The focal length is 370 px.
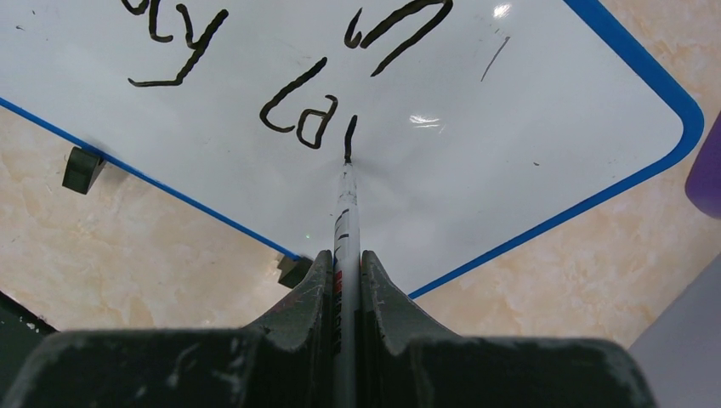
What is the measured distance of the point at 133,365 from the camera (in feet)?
0.103

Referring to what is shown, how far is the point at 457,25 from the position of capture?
12.3cm

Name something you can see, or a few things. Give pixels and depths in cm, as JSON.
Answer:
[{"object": "whiteboard", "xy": [527, 127], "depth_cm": 14.6}, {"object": "white marker", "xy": [345, 212], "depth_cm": 14.7}]

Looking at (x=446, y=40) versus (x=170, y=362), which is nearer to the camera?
(x=170, y=362)

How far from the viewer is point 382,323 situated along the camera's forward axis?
0.242ft

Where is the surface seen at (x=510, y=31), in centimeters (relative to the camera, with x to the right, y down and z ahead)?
(5.0, -5.8, 12.1)

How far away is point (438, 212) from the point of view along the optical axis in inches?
7.57

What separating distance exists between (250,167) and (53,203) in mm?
147

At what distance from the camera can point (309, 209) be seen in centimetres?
21.5

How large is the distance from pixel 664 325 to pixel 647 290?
0.163 feet

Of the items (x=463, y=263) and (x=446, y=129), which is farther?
(x=463, y=263)

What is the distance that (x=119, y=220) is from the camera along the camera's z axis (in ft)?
0.811

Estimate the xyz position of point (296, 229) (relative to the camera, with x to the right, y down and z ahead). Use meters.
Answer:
(-0.040, 0.015, 0.232)

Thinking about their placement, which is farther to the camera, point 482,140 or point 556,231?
point 556,231

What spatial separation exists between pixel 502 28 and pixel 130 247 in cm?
25.9

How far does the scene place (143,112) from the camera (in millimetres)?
185

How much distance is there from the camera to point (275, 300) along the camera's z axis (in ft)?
0.931

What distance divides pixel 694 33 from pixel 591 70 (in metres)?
0.348
